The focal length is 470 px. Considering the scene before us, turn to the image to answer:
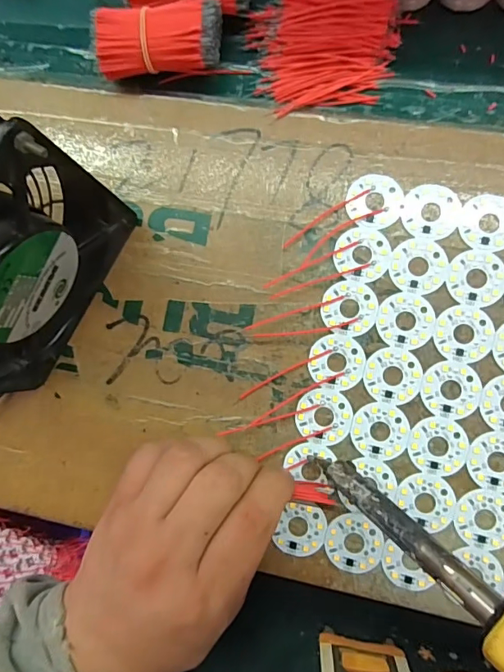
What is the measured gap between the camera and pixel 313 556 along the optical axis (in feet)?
0.85

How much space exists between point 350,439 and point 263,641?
11.3 cm

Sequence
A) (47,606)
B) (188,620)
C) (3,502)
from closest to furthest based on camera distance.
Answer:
1. (188,620)
2. (47,606)
3. (3,502)

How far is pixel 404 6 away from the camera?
10.35 inches

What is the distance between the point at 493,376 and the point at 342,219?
11.7 centimetres

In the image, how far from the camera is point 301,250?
0.27m

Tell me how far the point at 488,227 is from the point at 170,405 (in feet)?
0.66

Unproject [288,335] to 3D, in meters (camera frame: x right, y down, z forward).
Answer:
(0.020, -0.001, 0.265)

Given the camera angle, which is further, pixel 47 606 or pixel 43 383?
pixel 43 383

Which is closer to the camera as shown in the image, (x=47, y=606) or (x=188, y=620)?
(x=188, y=620)

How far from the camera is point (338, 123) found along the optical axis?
0.27 meters

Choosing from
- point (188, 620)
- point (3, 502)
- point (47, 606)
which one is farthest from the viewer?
point (3, 502)

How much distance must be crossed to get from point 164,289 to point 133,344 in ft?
0.12

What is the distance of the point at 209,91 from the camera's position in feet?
0.92

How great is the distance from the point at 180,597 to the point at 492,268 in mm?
222

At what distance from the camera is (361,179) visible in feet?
0.86

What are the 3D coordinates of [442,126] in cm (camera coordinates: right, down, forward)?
(10.6, -11.7, 26.0)

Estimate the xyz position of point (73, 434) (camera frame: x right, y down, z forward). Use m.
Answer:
(-0.106, 0.058, 0.277)

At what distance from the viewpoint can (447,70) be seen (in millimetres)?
262

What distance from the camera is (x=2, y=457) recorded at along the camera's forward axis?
0.919ft

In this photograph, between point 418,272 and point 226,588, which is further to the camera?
point 418,272

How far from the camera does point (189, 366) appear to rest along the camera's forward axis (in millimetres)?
270

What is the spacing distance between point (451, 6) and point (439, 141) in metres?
0.08
